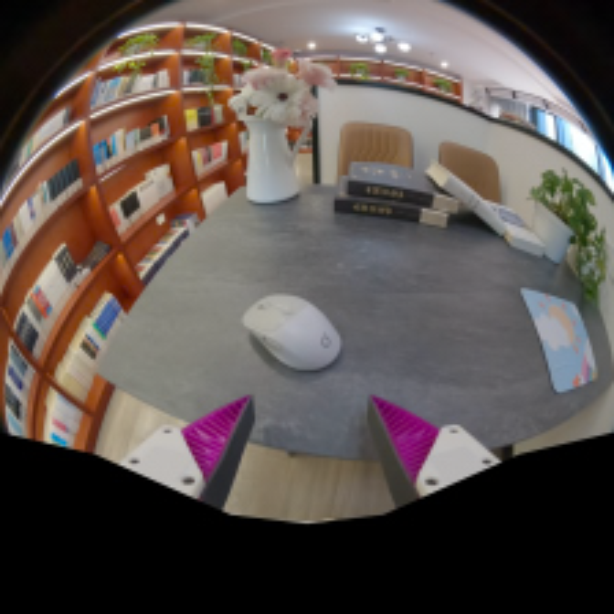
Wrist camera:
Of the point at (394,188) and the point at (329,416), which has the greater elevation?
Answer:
It's the point at (394,188).
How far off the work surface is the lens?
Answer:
It's 21.1 centimetres up.
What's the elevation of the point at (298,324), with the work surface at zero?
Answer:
It's 3.9 centimetres up.
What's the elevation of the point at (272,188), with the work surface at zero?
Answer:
It's 3.5 centimetres up.
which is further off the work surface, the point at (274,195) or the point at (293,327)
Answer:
It's the point at (293,327).
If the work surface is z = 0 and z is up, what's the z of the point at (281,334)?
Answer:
Its height is 3.6 centimetres.
